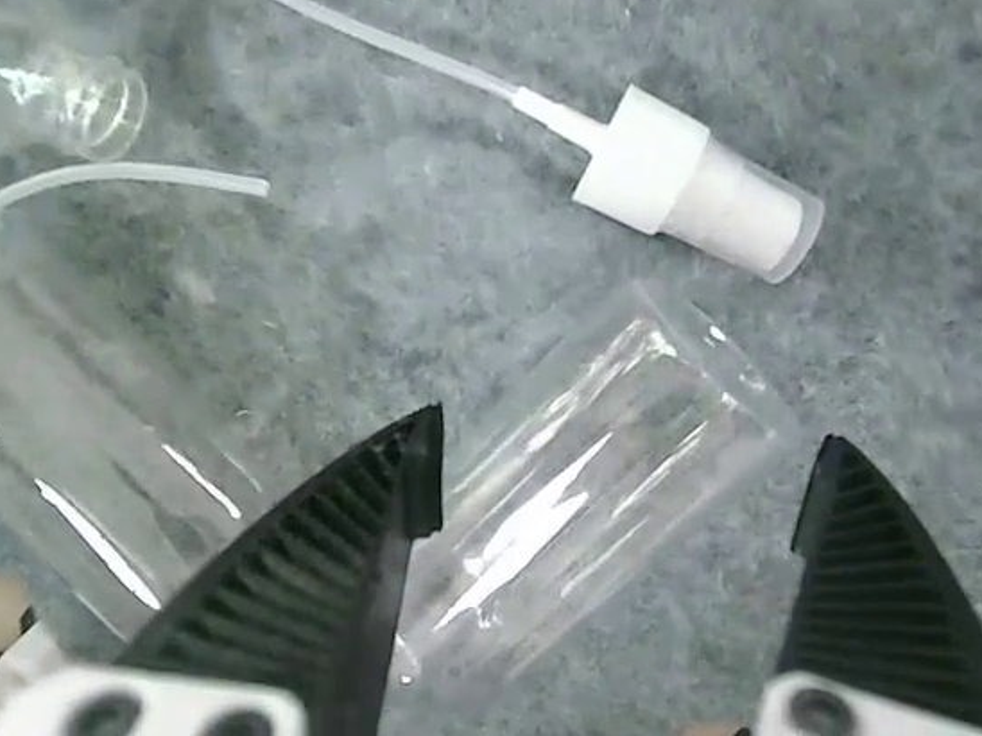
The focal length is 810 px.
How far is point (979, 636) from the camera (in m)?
0.085
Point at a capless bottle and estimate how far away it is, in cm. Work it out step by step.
Position in the image: (611, 475)
Edge pixels: (481, 416), (623, 584)
Apparent size = √((623 - 481)² + (584 - 416)²) = 220 px
Physical size ≈ 5.0 cm
Distance = focal length × physical size / apparent size = 810 × 5.0 / 220 = 18.4 cm
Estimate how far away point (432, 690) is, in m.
0.196
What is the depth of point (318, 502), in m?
0.107
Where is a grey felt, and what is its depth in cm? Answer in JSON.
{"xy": [936, 38], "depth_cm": 14.6}
